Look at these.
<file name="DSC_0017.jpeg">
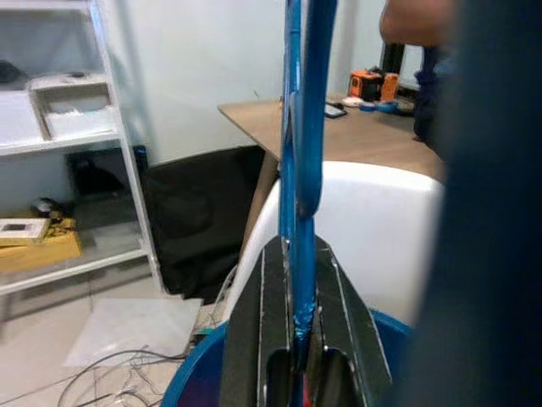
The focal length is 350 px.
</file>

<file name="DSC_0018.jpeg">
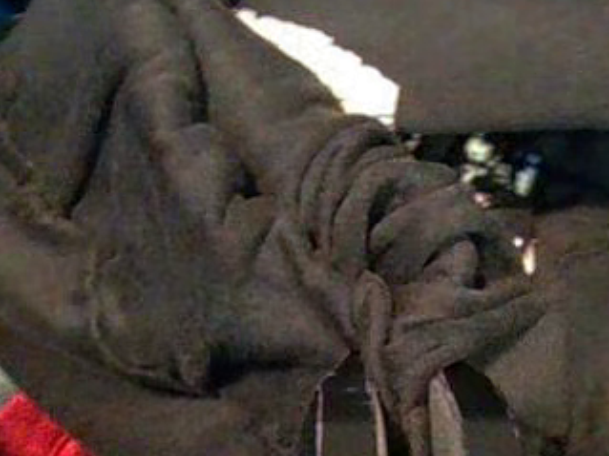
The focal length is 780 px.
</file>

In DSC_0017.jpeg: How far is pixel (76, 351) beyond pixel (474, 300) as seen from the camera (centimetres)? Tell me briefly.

Roughly 96.7 centimetres farther from the camera.

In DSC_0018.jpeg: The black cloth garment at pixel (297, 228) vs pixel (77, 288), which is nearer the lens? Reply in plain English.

The black cloth garment at pixel (297, 228), by the look of it.

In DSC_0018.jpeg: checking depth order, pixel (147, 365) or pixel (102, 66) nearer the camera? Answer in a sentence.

It's pixel (147, 365).

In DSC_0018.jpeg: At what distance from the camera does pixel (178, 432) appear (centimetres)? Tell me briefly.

12.9 centimetres, roughly.

